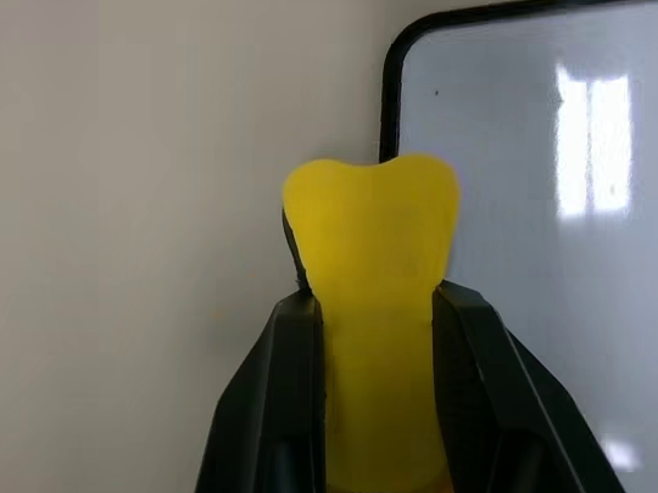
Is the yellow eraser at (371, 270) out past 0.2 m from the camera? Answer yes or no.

no

